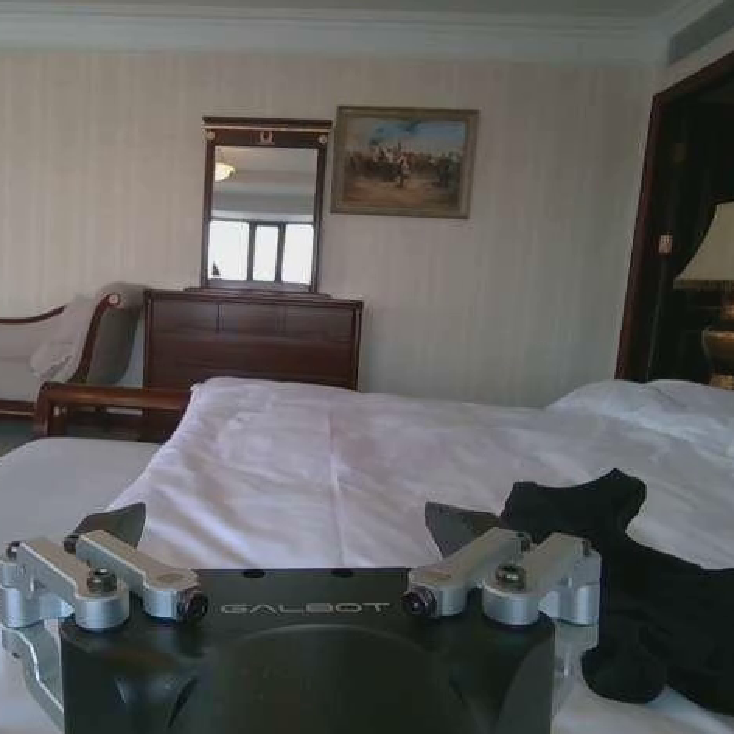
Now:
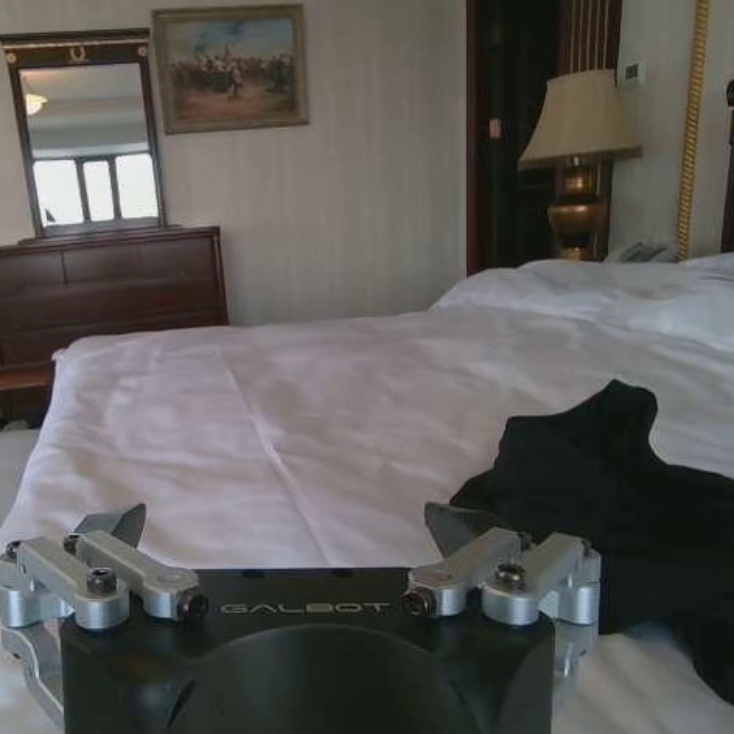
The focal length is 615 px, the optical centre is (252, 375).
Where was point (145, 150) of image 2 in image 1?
[312, 222]
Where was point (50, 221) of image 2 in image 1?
[215, 275]
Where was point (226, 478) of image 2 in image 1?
[292, 490]
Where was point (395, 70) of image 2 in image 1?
[564, 177]
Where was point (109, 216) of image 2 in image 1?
[270, 277]
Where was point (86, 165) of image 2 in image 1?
[258, 229]
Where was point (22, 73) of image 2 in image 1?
[217, 148]
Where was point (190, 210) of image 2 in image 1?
[341, 283]
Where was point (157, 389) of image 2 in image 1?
[265, 423]
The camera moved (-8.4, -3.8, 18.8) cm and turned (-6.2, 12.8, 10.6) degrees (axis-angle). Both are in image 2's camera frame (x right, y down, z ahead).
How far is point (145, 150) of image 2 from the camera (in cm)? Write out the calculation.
Same point in image 1: (312, 222)
Lens distortion: small
Without the rotation = (312, 222) rotated by (6.2, -12.8, -10.6) degrees = (137, 152)
Disparity in x = 137 - 145 = -8 px, too small to triangulate
Estimated depth ~ 323.2 cm
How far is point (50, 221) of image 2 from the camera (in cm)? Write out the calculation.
Same point in image 1: (215, 275)
Lens distortion: small
Without the rotation = (215, 275) rotated by (6.2, -12.8, -10.6) degrees = (45, 222)
Disparity in x = 45 - 50 = -5 px, too small to triangulate
Estimated depth ~ 322.1 cm
